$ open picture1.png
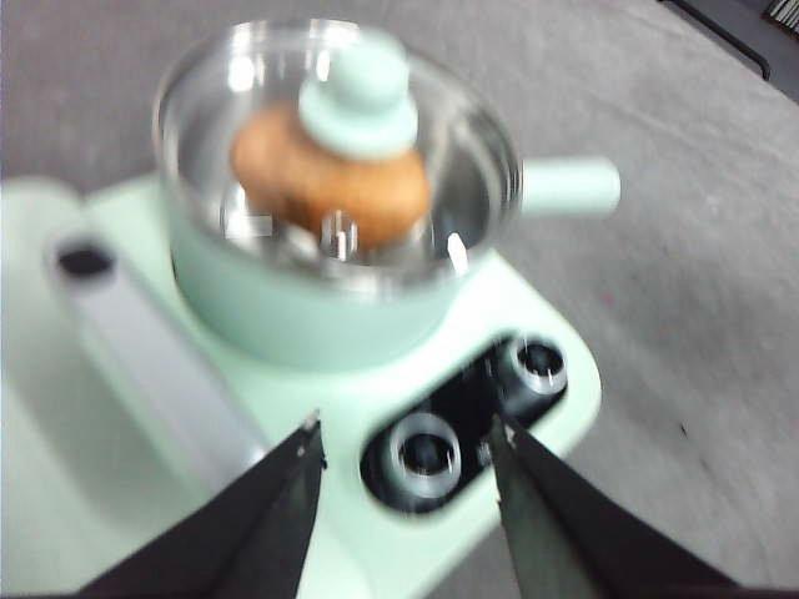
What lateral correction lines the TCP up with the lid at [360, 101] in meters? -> Left: 0.020 m
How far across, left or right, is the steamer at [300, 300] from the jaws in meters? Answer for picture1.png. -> Left: 0.043 m
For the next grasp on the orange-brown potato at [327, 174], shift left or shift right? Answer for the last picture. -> Left
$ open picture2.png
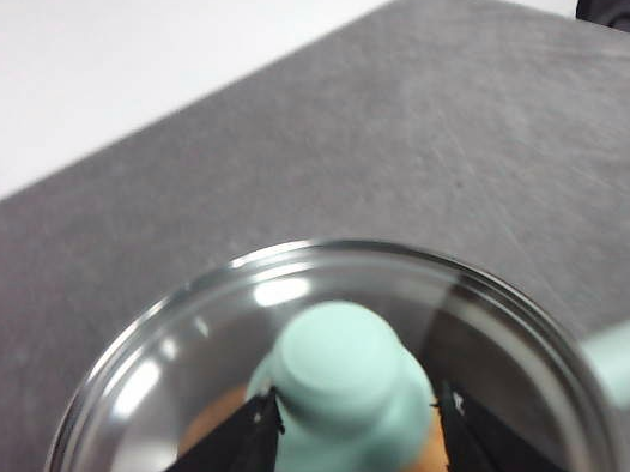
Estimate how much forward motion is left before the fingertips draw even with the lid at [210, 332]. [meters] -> Approximately 0.073 m
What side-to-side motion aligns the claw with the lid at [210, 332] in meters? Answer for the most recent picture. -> Left: 0.056 m
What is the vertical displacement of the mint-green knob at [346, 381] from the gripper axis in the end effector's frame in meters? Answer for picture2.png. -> Up: 0.005 m
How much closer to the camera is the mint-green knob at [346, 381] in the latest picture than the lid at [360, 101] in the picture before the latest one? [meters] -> 0.099 m
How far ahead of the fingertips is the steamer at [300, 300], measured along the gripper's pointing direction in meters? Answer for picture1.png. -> Approximately 0.100 m
